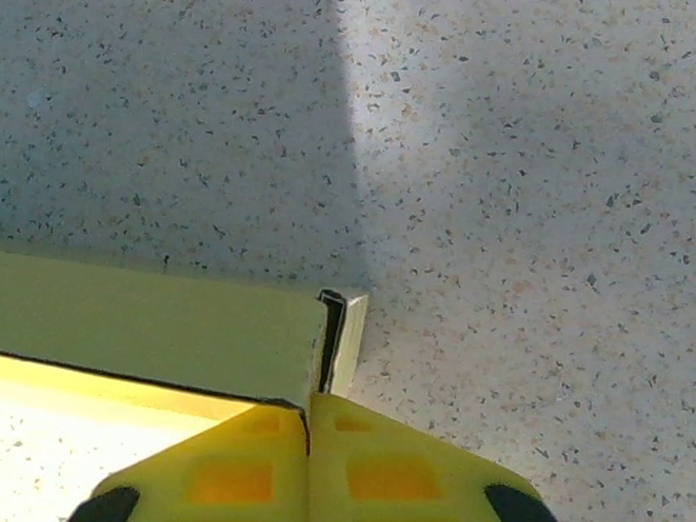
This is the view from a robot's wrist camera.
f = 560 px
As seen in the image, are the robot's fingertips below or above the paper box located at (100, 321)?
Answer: In the image, the robot's fingertips are below the paper box located at (100, 321).
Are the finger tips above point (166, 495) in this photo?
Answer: Yes.
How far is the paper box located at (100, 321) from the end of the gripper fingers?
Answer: The gap is 47 mm.
